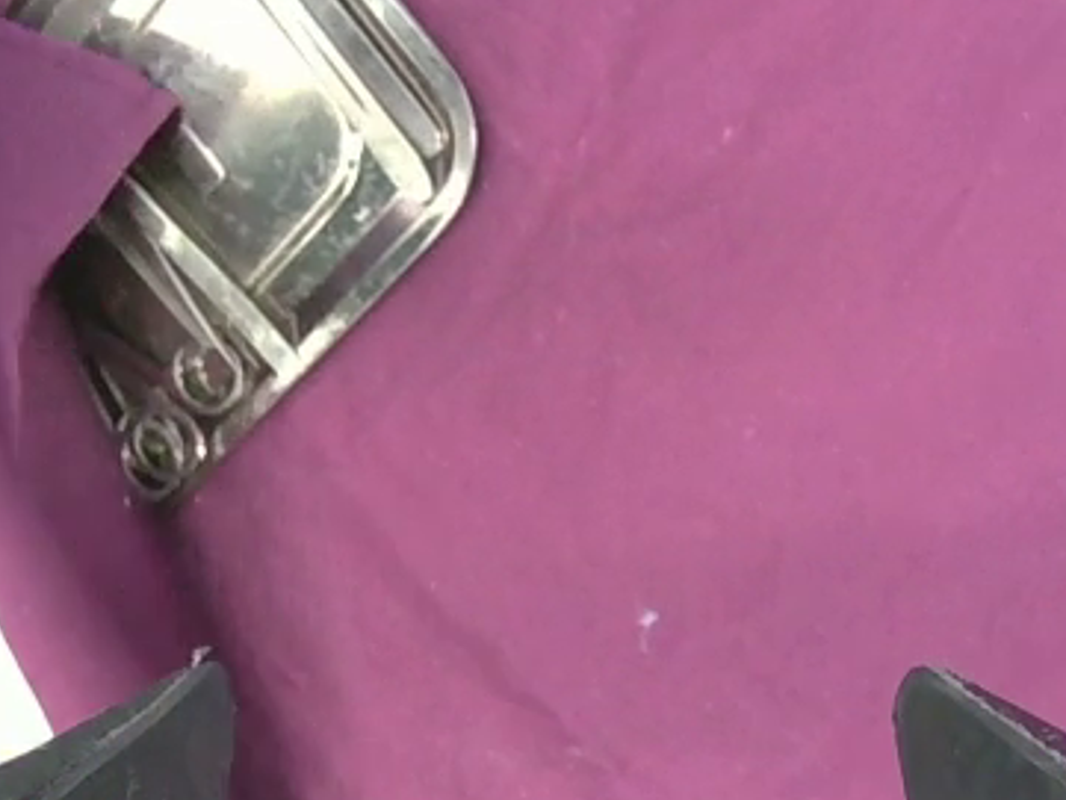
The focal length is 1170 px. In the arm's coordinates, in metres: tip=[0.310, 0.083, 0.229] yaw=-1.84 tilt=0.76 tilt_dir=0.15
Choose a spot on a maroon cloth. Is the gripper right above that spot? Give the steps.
Maroon cloth: pixel (967, 270)
Where the gripper would land: (830, 485)
Offset right in the picture ≈ 0.036 m
Offset up in the picture ≈ 0.063 m
Picture right, in the arm's axes = (cos(yaw), sin(yaw)) = (cos(-1.84), sin(-1.84)) = (-0.266, -0.964)
Picture up, in the arm's axes = (-sin(yaw), cos(yaw)) = (0.964, -0.266)
Move = offset right · picture right + offset up · picture up = 0.036 · (-0.266, -0.964) + 0.063 · (0.964, -0.266) = (0.051, -0.051) m
Target = tip + move = (0.310, 0.083) + (0.051, -0.051) = (0.361, 0.032) m
Length of the move = √(0.051² + (-0.051)²) = 0.072 m
Lined up (within 0.02 m)? 0.072 ≥ 0.02, so no
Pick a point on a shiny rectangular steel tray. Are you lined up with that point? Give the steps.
Shiny rectangular steel tray: pixel (308, 169)
Where the gripper would land: (830, 485)
Offset right in the picture ≈ -0.172 m
Offset up in the picture ≈ 0.098 m
Picture right, in the arm's axes = (cos(yaw), sin(yaw)) = (cos(-1.84), sin(-1.84)) = (-0.266, -0.964)
Picture up, in the arm's axes = (-sin(yaw), cos(yaw)) = (0.964, -0.266)
Move = offset right · picture right + offset up · picture up = -0.172 · (-0.266, -0.964) + 0.098 · (0.964, -0.266) = (0.140, 0.140) m
Target = tip + move = (0.310, 0.083) + (0.140, 0.140) = (0.450, 0.223) m
Length of the move = √(0.140² + 0.140²) = 0.198 m
Lined up (within 0.02 m)? 0.198 ≥ 0.02, so no
